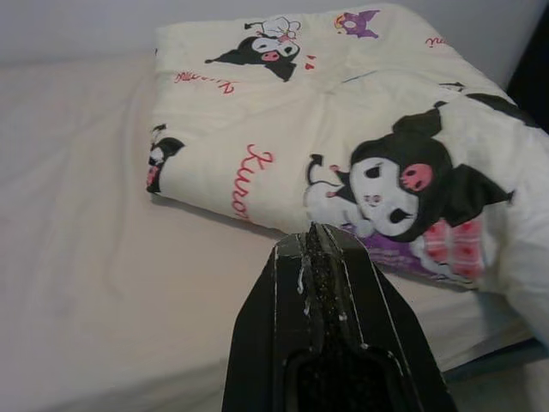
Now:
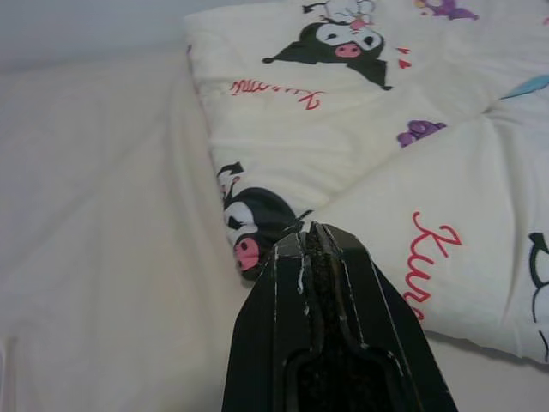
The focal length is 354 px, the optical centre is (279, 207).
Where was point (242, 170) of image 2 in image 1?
[165, 128]
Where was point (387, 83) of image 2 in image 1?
[290, 78]
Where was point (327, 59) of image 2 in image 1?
[253, 62]
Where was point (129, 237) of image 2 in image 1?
[84, 173]
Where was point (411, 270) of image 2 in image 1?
[238, 177]
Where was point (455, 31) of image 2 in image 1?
[356, 45]
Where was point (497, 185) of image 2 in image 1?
[308, 130]
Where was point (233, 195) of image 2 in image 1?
[155, 143]
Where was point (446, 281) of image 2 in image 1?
[258, 184]
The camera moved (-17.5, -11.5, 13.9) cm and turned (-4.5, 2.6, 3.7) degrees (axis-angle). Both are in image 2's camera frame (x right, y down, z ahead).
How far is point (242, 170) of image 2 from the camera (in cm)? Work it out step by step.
Same point in image 1: (165, 128)
Lens distortion: small
With the camera's turn undone = (165, 128) rotated by (4.5, -2.6, -3.7) degrees = (138, 105)
Parallax in x = 138 - 242 = -104 px
Pixels from centre = 138 - 279 = -141 px
Depth = (focal length * move right - pixels from centre * move ahead) / parallax = (354 * (-17.5) - (-141) * 13.9) / (-104) = (-6195 - (-1959.9)) / (-104) = -4235.1 / (-104) = 40.7 cm
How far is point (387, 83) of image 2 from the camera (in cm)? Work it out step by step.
Same point in image 1: (290, 78)
Lens distortion: small
With the camera's turn undone = (290, 78) rotated by (4.5, -2.6, -3.7) degrees = (264, 46)
Parallax in x = 264 - 387 = -123 px
Pixels from centre = 264 - 279 = -15 px
Depth = (focal length * move right - pixels from centre * move ahead) / parallax = (354 * (-17.5) - (-15) * 13.9) / (-123) = (-6195 - (-208.5)) / (-123) = -5986.5 / (-123) = 48.7 cm
